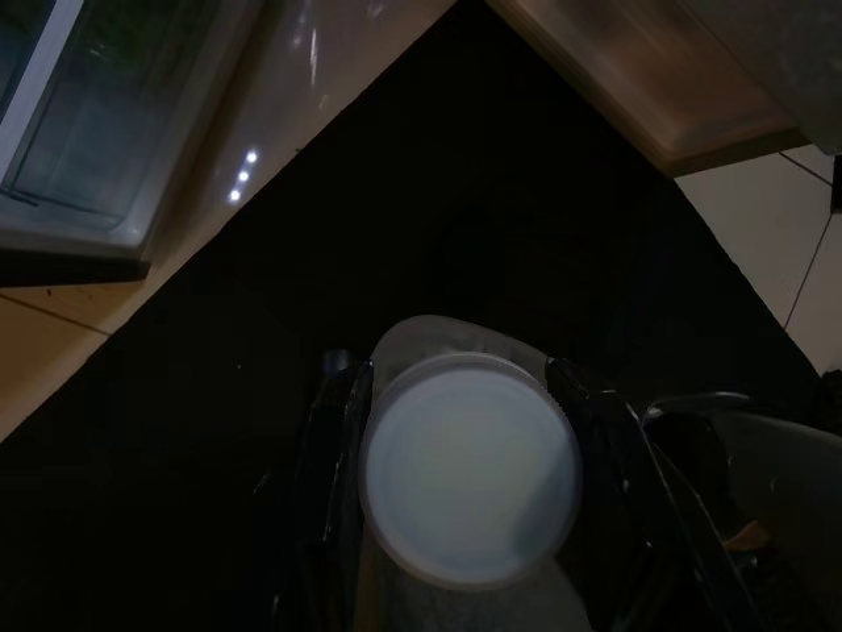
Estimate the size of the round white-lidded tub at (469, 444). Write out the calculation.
True size ≈ 3.5 cm
Edge pixels: (469, 353), (469, 589)
Size in pixels = 589 − 353 = 236 px
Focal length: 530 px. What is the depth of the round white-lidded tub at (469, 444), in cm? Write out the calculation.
Depth = focal length × true size ÷ size in pixels = 530 × 3.5 ÷ 236 = 7.9 cm
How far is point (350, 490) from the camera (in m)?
0.077
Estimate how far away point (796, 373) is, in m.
0.774
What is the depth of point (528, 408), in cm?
8.1
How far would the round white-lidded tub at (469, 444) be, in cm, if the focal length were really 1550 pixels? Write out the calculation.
Depth = focal length × true size ÷ size in pixels = 1550 × 3.5 ÷ 236 = 23.0 cm
